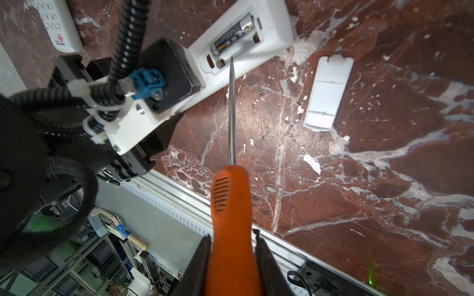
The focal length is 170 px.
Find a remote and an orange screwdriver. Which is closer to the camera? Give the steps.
Remote: at (55, 13), depth ≈ 22.7 cm
Orange screwdriver: at (232, 276), depth ≈ 6.3 cm
Comparison: 6.3 < 22.7
Closer to the camera: orange screwdriver
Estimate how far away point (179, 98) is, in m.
0.099
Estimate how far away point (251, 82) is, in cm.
17.6
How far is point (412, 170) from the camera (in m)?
0.150
